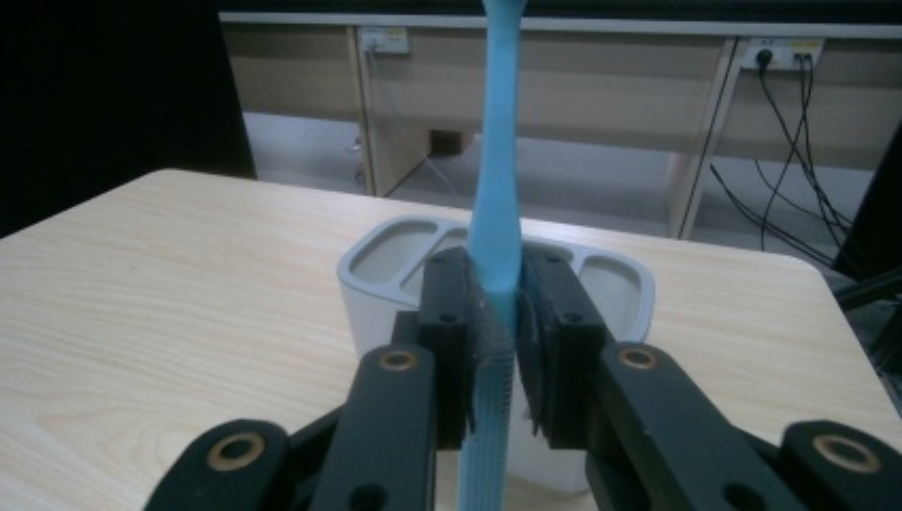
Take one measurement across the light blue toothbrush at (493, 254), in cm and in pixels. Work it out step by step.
Real size ≈ 1.0 cm
Opposite edges: (470, 254), (519, 256)
Size in the image = √((519 − 470)² + (256 − 254)²) = 49 px
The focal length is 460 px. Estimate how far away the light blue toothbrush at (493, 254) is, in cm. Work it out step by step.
Distance from the camera = focal length × real size / size in the image = 460 × 1.0 / 49 = 9.4 cm
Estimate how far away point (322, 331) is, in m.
0.36
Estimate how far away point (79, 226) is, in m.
0.51
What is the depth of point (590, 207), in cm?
185.6
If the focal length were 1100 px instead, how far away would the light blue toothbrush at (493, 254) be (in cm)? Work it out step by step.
Distance from the camera = focal length × real size / size in the image = 1100 × 1.0 / 49 = 22.4 cm
